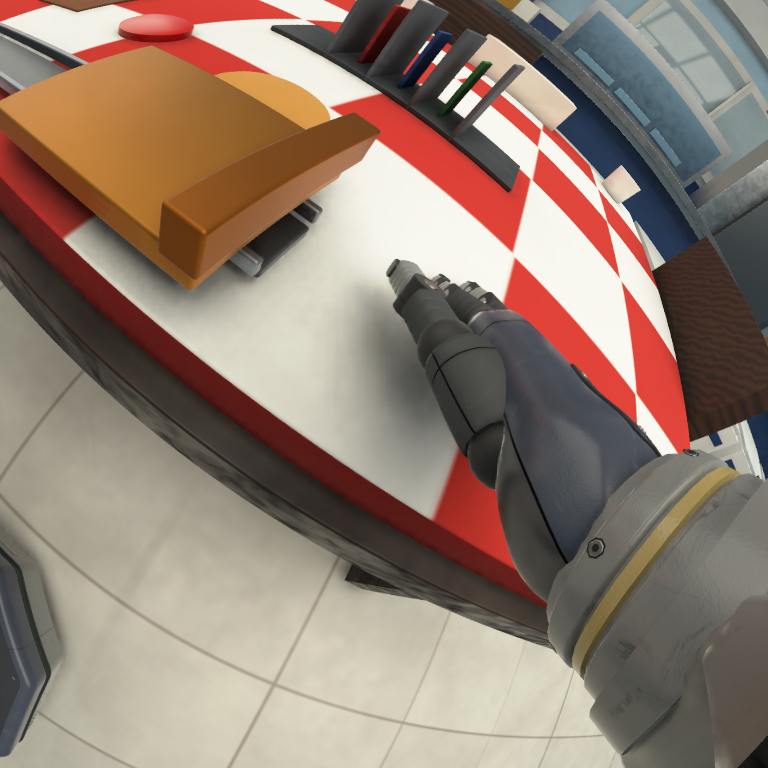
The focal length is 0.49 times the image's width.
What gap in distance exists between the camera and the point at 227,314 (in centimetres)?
14.9

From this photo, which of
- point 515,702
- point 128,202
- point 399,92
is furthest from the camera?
point 515,702

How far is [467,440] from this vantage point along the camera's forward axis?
0.334ft

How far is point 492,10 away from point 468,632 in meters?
2.67

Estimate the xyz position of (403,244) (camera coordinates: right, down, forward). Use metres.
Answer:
(0.012, -0.089, 0.229)

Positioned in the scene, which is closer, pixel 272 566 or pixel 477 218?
pixel 477 218

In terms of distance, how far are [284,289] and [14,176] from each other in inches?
6.85

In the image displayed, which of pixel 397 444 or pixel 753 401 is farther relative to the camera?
pixel 753 401

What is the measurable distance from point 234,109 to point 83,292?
0.13 metres

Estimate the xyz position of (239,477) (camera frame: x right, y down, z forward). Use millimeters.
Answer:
(-73, 47, 175)

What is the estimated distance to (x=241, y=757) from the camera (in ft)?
1.72

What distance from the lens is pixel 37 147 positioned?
0.09 meters

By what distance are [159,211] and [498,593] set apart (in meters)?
0.28

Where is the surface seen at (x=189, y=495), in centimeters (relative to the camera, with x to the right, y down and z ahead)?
(-44.7, 25.6, 75.5)

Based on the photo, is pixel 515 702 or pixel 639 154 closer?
pixel 515 702

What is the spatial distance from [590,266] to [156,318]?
0.49 meters

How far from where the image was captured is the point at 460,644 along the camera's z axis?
93.4 cm

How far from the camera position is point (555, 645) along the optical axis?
0.06 meters

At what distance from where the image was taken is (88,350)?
147 mm

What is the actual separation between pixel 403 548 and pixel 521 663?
1.30 meters

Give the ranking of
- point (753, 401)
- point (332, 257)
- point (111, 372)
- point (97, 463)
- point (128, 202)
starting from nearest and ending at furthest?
point (128, 202)
point (111, 372)
point (332, 257)
point (753, 401)
point (97, 463)

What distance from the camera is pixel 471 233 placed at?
0.923 feet

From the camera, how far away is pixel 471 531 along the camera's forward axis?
6.73 inches
